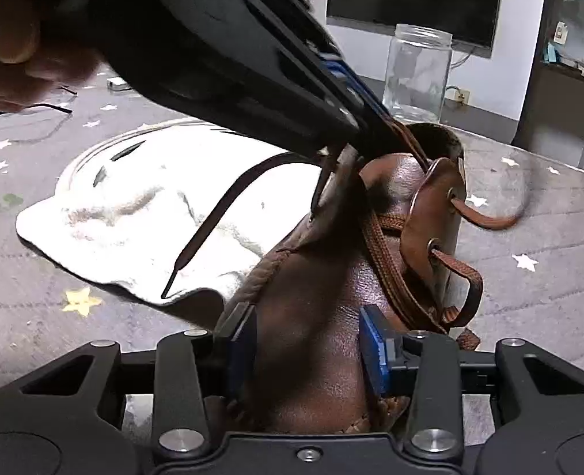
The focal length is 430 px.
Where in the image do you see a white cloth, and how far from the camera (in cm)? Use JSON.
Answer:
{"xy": [148, 202], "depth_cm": 32.2}

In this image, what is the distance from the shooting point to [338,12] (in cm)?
226.8

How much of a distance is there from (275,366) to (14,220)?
263 millimetres

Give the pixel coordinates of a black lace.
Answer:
[216, 219]

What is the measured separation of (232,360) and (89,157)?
356mm

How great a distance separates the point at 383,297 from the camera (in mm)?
156

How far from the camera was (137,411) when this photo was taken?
171 mm

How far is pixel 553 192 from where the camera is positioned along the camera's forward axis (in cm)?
40.9

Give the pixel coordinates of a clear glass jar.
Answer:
[417,69]

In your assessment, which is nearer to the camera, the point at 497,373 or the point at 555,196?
the point at 497,373

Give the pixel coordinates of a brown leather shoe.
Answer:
(325,287)

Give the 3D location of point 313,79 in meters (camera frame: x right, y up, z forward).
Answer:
(0.006, 0.043, 0.111)

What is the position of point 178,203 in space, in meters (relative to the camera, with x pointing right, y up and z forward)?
(-0.088, 0.026, 0.324)

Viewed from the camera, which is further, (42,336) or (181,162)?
(181,162)

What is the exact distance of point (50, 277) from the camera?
237mm

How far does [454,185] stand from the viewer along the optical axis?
7.29 inches

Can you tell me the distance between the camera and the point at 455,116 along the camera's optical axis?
1945 millimetres

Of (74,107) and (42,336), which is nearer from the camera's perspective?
(42,336)

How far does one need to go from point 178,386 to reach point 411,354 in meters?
0.054

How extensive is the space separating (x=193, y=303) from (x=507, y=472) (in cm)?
20.6

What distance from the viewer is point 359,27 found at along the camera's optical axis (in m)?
2.274
